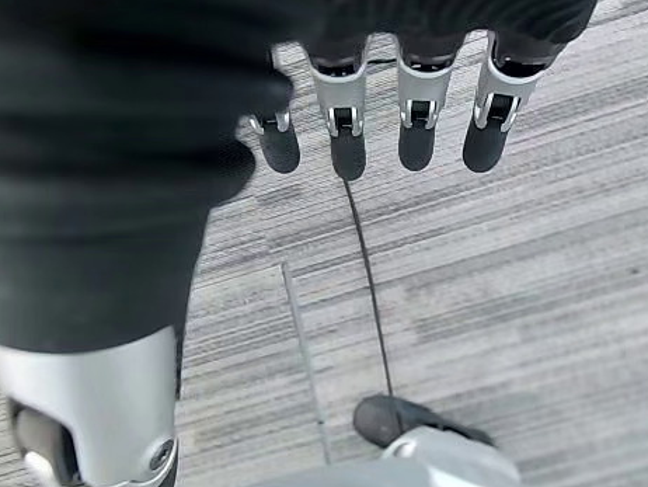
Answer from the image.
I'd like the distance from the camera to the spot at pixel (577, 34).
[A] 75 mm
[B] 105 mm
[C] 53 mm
[B]
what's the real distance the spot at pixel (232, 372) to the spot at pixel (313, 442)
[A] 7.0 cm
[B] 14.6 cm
[B]
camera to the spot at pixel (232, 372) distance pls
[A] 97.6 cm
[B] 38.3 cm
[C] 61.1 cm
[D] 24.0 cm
[C]
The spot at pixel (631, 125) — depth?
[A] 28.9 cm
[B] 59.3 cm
[B]
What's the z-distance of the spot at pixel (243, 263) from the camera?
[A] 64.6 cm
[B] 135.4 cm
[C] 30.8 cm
[A]
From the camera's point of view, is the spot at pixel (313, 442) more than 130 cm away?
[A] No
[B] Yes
[A]
